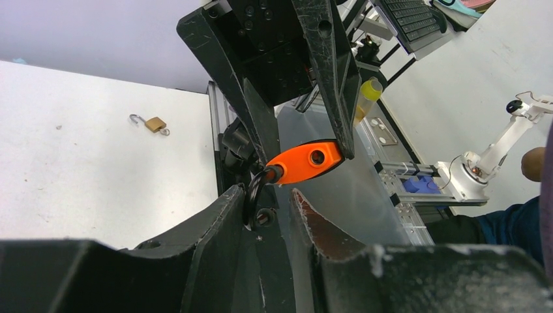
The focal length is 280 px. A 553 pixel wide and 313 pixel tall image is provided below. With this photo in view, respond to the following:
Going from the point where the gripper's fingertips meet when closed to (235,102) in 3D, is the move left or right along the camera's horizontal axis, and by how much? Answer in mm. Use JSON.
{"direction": "left", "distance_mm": 22}

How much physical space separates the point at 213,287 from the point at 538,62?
8.010ft

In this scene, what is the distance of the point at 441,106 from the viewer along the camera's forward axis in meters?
2.293

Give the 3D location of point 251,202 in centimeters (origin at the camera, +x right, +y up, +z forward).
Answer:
(-1.2, -2.1, 14.2)

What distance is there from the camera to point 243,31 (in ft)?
0.657

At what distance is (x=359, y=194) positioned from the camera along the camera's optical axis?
0.791 m

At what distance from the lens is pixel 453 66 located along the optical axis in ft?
7.303

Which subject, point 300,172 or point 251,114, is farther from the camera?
point 251,114

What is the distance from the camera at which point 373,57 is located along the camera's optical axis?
1.413 meters

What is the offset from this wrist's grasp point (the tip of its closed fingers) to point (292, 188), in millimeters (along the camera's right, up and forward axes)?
(49, -53, 557)

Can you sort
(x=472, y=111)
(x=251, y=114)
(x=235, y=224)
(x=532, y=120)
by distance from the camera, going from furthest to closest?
(x=472, y=111), (x=532, y=120), (x=251, y=114), (x=235, y=224)

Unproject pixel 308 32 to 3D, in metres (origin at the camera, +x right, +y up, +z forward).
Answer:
(0.020, 0.075, 0.167)

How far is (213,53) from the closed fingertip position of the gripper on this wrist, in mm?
100

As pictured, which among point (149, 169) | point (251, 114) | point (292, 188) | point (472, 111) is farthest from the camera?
point (472, 111)

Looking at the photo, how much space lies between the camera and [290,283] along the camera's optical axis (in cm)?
54.7

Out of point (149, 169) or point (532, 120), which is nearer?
point (149, 169)

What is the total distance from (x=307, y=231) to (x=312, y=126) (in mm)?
833

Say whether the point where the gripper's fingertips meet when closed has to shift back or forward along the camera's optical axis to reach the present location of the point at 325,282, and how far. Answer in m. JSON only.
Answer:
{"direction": "back", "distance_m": 0.101}

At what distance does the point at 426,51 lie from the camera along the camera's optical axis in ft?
2.172

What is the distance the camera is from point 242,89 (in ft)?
0.624

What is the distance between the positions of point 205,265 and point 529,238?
1092 millimetres

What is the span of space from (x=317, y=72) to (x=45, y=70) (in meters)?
0.744

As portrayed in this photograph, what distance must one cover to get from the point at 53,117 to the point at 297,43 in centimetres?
60.6

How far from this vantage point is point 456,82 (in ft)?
7.205

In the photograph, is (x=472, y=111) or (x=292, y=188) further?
(x=472, y=111)

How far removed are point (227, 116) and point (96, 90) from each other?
1.036 ft

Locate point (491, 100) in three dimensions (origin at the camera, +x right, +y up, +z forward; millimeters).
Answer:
(1524, 417, 1965)
